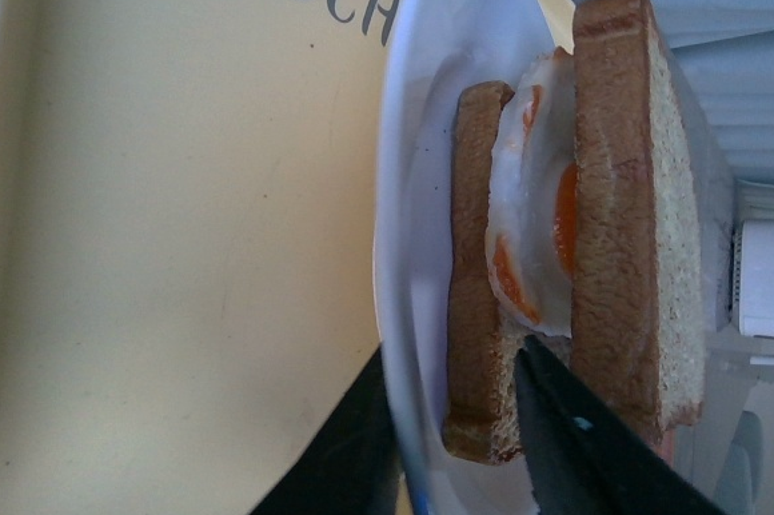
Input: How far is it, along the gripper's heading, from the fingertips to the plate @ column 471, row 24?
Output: about 0.085m
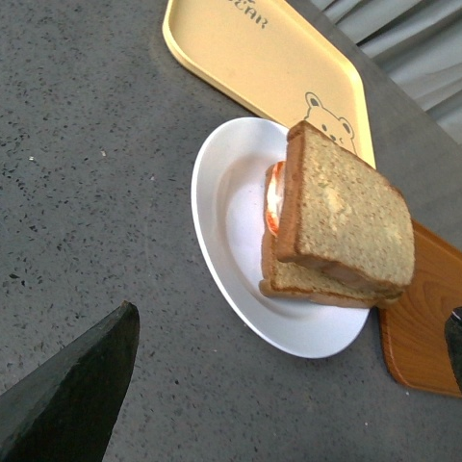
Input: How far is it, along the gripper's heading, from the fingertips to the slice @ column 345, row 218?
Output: about 0.183m
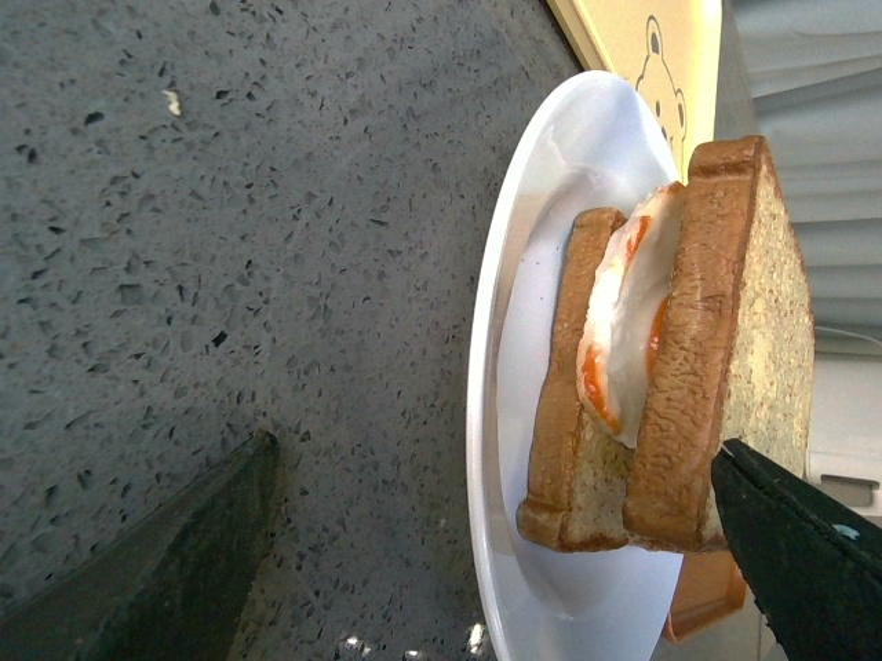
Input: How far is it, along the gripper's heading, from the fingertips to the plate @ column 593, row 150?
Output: about 0.099m
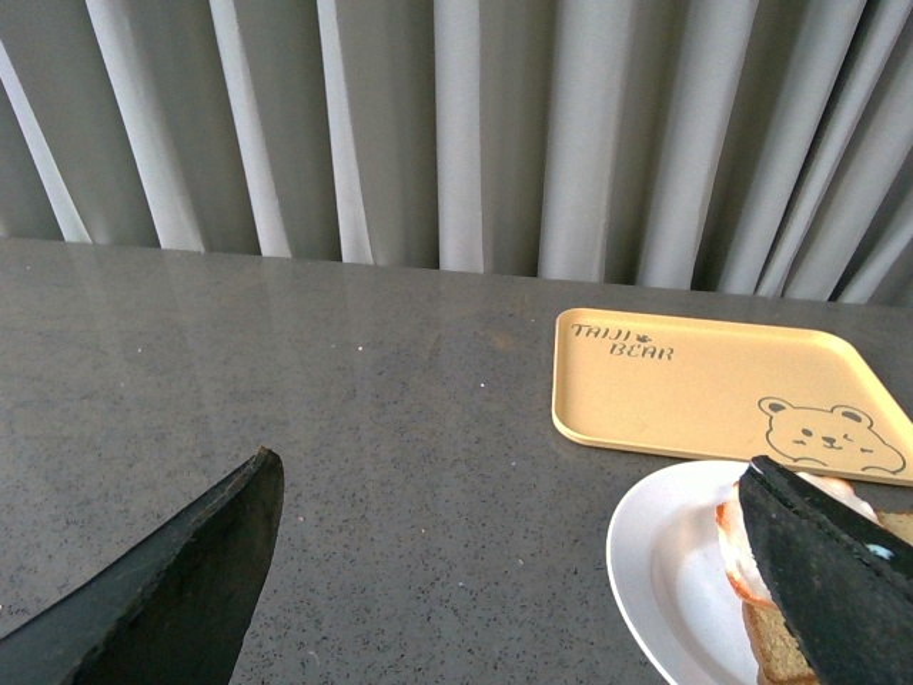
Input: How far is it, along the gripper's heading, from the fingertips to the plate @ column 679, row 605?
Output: about 0.142m
